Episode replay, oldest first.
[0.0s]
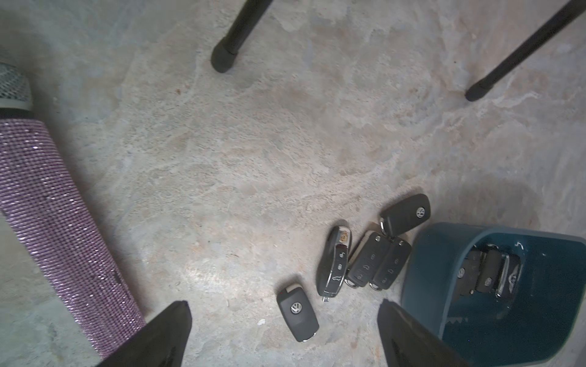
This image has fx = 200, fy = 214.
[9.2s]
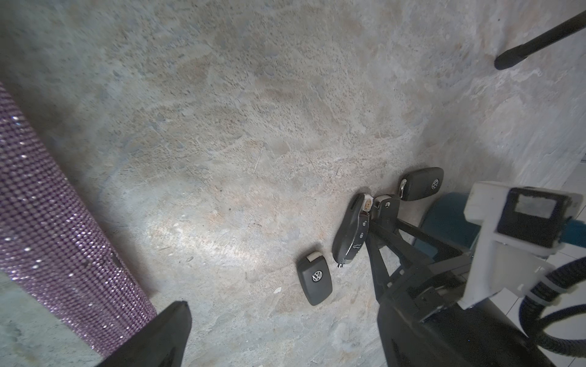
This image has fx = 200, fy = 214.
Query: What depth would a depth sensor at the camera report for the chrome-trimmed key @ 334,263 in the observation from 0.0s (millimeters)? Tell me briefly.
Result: 224 mm from the camera.
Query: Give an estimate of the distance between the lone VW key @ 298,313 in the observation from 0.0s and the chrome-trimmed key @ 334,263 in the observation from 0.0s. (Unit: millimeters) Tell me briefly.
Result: Straight line: 64 mm.
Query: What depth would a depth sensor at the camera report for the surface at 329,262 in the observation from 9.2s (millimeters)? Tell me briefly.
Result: Approximately 242 mm.
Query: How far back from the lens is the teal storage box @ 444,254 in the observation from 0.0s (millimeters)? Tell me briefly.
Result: Roughly 225 mm from the viewpoint.
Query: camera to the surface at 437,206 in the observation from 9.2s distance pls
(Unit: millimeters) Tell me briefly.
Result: Maybe 286 mm.
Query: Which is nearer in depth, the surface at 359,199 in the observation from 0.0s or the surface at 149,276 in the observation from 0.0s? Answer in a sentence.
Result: The surface at 149,276 in the observation from 0.0s is the nearer one.
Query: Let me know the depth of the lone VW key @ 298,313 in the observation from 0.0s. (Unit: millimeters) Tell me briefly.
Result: Somewhere near 224 mm.
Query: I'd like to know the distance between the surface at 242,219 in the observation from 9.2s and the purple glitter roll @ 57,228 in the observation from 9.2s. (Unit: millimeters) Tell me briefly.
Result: Best guess: 106 mm.
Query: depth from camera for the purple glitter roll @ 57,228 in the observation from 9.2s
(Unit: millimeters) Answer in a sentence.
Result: It's roughly 98 mm from the lens.
